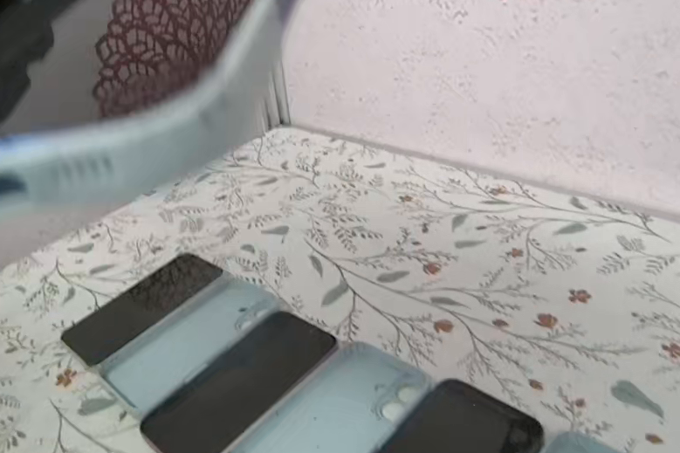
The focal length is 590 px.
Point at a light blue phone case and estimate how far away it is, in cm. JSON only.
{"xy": [168, 354], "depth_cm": 48.2}
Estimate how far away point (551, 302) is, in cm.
45.9
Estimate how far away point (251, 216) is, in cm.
66.3
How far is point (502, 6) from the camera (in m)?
0.61
